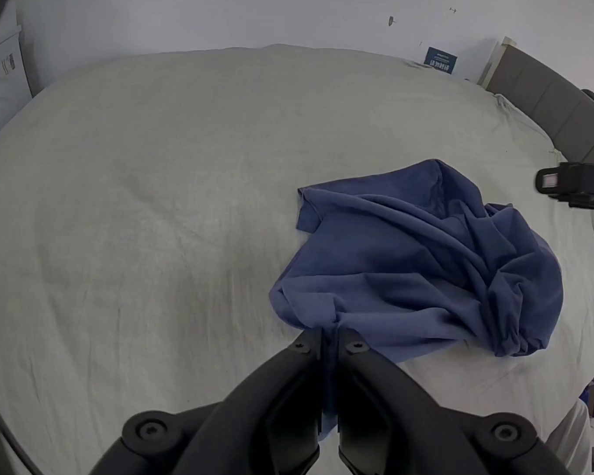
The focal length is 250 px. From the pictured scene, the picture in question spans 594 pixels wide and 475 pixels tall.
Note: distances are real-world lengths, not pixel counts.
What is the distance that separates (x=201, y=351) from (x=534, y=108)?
4.084ft

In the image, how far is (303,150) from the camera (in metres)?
0.341

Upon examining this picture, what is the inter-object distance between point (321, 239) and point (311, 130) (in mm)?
223

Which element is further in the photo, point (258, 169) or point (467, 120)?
point (467, 120)

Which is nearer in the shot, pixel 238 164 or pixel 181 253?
pixel 181 253

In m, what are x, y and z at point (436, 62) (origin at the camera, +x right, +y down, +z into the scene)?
(0.615, -0.805, 0.817)

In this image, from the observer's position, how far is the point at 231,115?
37.9 centimetres

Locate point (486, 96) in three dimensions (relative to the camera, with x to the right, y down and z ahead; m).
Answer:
(0.768, -0.584, 0.700)

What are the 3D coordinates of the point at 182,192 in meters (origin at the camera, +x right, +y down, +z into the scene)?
(-0.139, -0.052, 0.277)

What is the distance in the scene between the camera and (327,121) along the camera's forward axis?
395 mm

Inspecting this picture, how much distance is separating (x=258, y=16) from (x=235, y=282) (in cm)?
93.8

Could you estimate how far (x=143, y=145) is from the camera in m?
0.318

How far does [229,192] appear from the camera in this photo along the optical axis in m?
0.283

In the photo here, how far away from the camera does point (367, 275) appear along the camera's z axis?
0.214 meters

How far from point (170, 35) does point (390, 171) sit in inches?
38.15

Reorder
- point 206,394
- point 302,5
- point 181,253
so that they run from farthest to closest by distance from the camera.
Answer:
point 302,5 → point 181,253 → point 206,394

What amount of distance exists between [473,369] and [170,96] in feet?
2.152

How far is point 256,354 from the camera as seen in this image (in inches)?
7.59

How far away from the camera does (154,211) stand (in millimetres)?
258

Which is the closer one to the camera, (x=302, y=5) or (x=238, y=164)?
(x=238, y=164)

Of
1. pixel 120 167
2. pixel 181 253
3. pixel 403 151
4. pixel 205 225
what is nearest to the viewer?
pixel 181 253

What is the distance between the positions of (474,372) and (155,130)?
0.539 meters

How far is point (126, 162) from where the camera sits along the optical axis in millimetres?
296
